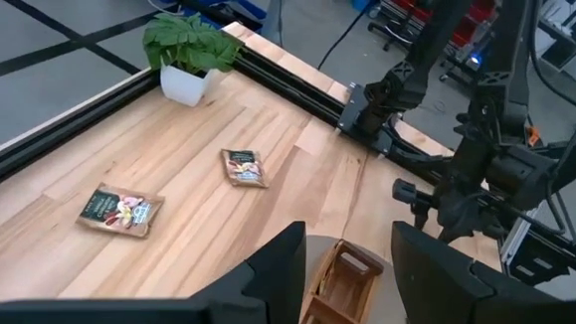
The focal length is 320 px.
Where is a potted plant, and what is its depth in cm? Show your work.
Location: (189, 49)
Endpoints: (161, 87), (205, 23)
Apparent span = √((205 − 161)² + (87 − 23)²) = 78 px
True span ≈ 12.3 cm
Distance = focal length × true span ÷ apparent span = 320 × 12.3 ÷ 78 = 50.5 cm
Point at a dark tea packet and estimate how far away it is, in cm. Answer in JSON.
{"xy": [244, 167], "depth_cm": 50.3}
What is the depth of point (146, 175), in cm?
42.9
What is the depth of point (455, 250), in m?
0.08
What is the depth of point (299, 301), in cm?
9.2
